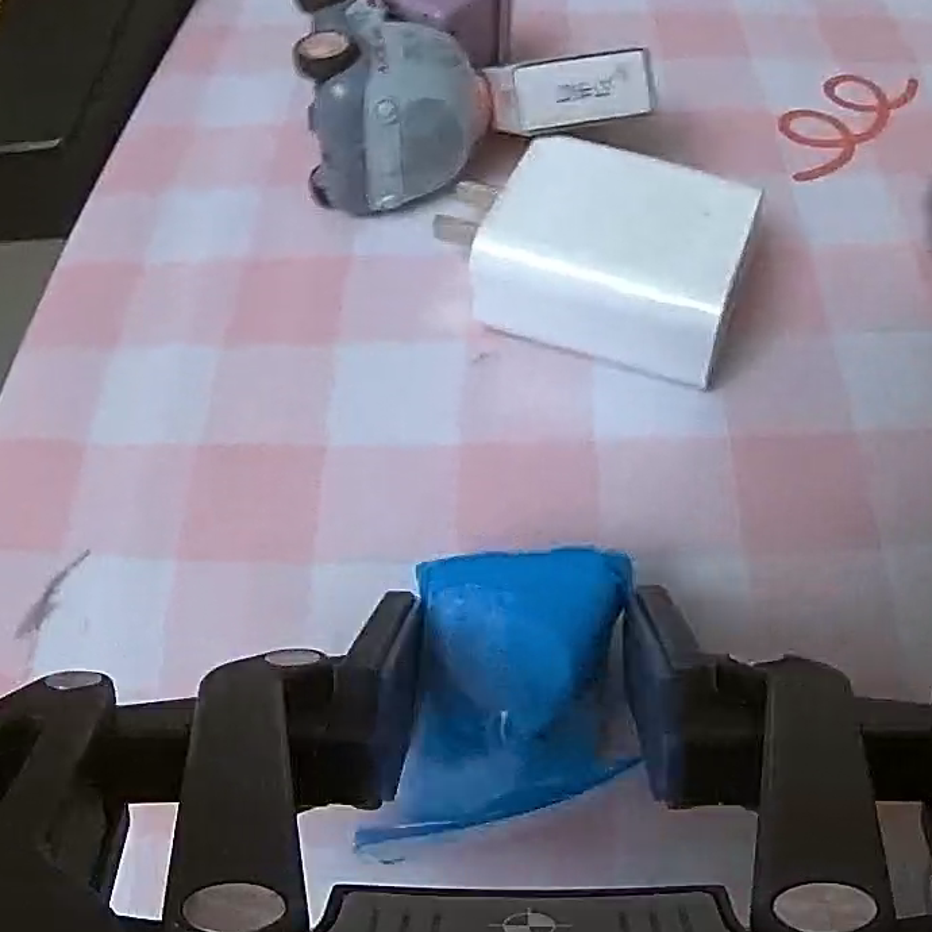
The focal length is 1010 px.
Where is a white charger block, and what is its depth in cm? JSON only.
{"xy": [616, 261], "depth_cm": 19.2}
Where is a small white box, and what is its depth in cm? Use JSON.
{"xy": [585, 85], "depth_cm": 20.9}
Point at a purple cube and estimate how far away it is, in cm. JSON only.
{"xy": [450, 3], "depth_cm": 23.8}
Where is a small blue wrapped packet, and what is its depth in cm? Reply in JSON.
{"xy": [509, 673], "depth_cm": 13.2}
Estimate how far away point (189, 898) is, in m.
0.061
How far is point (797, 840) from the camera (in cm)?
6.9
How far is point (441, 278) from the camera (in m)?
0.224
